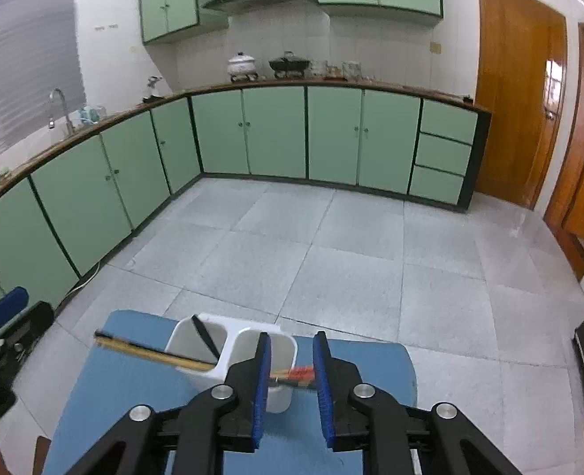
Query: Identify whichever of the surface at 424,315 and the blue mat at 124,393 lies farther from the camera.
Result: the surface at 424,315
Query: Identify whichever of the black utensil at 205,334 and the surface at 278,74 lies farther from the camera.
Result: the surface at 278,74
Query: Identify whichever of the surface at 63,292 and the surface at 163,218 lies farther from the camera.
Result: the surface at 163,218
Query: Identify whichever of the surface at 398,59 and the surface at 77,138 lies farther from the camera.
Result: the surface at 398,59
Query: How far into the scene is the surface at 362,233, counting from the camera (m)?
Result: ~1.522 meters
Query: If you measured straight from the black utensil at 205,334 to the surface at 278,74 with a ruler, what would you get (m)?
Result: ~2.050 meters
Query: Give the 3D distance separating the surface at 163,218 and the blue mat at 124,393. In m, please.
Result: ~1.616 meters
